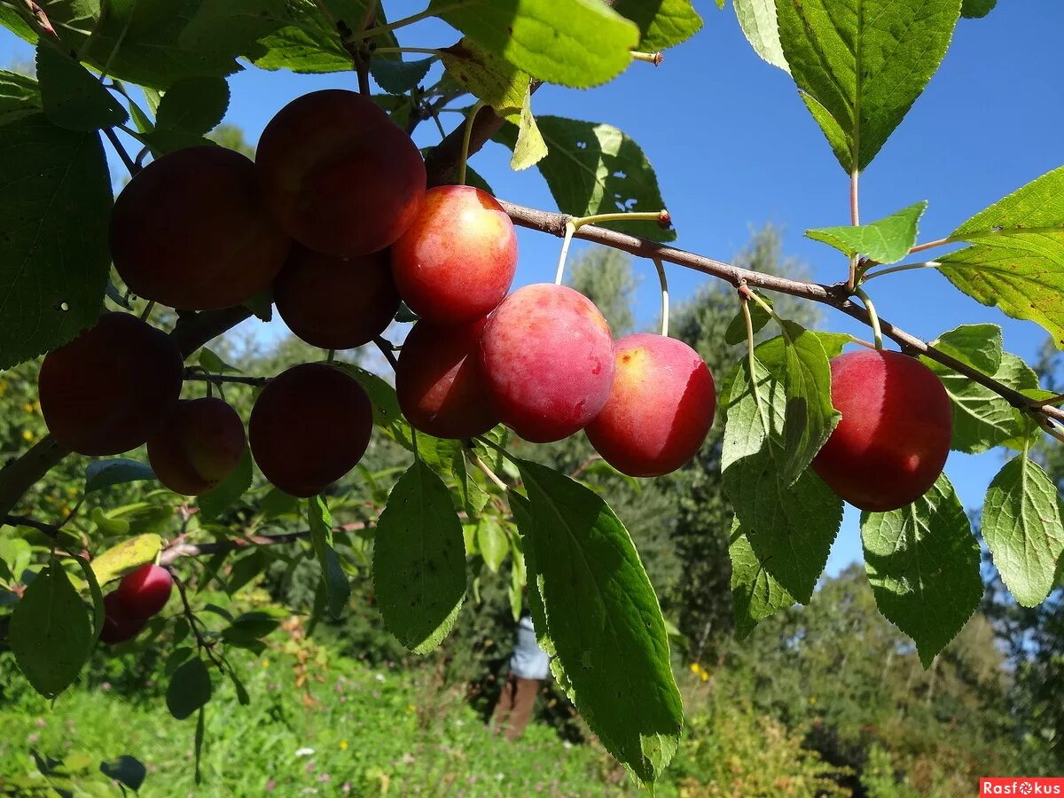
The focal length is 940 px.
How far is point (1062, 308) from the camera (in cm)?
21.0
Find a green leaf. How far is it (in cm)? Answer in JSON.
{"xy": [603, 619], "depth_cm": 20.8}
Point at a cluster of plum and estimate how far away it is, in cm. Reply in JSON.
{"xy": [135, 602], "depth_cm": 40.7}
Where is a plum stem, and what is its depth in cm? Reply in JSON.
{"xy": [467, 138], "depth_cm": 18.8}
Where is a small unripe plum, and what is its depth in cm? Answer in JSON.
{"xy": [196, 232], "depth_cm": 16.8}
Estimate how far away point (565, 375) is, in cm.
18.3
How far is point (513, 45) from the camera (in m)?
0.154
